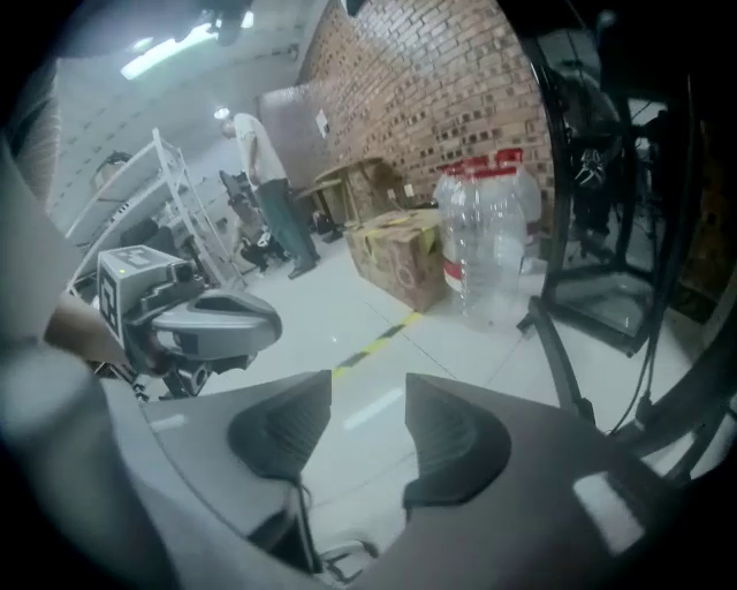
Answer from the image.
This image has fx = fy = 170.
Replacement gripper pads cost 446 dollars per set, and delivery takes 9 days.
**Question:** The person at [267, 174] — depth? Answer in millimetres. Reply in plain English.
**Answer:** I'd say 1092 mm.

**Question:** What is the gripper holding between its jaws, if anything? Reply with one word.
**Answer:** Nothing

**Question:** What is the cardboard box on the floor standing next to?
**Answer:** The cardboard box is next to the large clear plastic bottles with red tops.

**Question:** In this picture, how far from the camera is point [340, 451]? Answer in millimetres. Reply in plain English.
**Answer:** I'd estimate 338 mm.

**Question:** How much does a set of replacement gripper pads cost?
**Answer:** A set of replacement gripper pads costs 446 dollars.

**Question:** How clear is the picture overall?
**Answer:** Hazy and somewhat blurry

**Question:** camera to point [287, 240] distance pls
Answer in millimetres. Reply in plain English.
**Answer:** Around 1374 mm.

